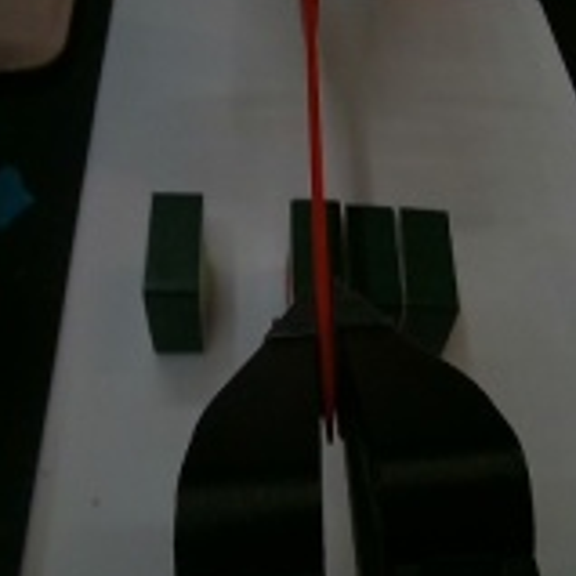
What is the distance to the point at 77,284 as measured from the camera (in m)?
0.246

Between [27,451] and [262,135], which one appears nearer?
[27,451]

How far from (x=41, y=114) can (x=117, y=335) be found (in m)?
0.117

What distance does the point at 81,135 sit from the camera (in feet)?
0.938

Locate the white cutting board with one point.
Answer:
[530,443]

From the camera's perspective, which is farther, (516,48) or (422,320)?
(516,48)

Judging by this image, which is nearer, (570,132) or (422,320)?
(422,320)

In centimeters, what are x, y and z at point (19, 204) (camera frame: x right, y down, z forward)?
(-12.6, -3.0, 26.5)

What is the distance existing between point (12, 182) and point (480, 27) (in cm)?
27.2

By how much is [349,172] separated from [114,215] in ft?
0.376

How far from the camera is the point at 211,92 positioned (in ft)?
0.986

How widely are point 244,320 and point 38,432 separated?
85mm

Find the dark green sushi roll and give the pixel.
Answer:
(378, 273)

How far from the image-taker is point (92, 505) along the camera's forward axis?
20.5 centimetres

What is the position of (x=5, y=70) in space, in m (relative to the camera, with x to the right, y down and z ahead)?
(-0.152, -0.087, 0.296)

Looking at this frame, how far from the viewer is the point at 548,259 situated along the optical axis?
0.837 ft

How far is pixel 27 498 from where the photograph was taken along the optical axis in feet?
0.677

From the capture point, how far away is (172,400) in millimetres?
223

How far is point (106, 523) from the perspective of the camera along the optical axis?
20.3cm
